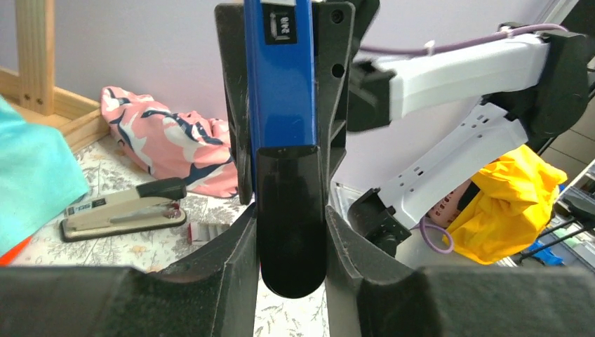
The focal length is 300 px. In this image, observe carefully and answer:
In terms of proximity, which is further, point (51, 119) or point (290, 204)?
point (51, 119)

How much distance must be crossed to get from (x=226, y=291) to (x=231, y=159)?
0.477 meters

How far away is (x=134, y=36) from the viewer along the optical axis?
1.955 feet

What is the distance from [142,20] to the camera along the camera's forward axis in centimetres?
58.2

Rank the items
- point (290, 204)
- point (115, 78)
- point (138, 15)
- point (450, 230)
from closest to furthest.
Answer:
point (290, 204) → point (138, 15) → point (115, 78) → point (450, 230)

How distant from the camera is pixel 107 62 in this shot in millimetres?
616

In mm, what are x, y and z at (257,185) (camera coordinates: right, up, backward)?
(-17, -6, -123)

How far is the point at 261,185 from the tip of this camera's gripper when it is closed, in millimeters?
34

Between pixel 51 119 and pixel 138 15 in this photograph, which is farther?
pixel 138 15

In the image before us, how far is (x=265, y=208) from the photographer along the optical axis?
119 millimetres

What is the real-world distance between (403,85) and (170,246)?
363 mm

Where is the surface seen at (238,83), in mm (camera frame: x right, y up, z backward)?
(-37, 53, -182)

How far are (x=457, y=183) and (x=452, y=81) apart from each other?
0.150m

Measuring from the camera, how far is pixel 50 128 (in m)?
0.437

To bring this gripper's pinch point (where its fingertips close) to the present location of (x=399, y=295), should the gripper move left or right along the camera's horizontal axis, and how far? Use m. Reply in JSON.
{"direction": "right", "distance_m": 0.016}

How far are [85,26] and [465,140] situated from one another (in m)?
0.703

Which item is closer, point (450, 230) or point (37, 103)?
point (37, 103)

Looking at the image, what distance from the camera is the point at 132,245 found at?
0.398m

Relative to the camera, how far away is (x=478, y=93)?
33.9cm

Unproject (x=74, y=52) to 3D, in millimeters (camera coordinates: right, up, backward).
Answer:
(-454, 241, -602)

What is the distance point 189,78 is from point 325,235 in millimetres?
622

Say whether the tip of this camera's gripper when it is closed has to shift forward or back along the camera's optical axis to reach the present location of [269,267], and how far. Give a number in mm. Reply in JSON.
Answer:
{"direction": "back", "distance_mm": 31}

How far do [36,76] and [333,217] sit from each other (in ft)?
2.080

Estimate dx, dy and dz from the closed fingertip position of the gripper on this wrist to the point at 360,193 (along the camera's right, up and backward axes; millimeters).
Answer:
(167, -39, -654)

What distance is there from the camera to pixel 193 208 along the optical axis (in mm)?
505

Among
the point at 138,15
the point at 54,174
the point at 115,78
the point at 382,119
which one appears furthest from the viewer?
the point at 115,78

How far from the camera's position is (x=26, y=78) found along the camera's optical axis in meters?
0.515
